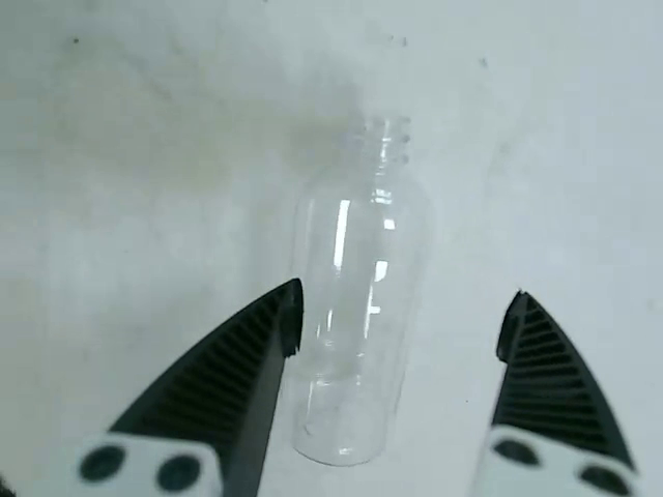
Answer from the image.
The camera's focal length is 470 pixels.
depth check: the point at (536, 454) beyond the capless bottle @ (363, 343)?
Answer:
No.
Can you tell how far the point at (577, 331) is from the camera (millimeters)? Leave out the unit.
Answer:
206
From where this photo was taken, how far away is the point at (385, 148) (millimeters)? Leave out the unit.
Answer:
167
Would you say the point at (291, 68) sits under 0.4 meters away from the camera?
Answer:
Yes.
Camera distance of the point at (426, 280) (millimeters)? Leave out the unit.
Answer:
188
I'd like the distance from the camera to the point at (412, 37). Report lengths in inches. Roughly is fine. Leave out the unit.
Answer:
6
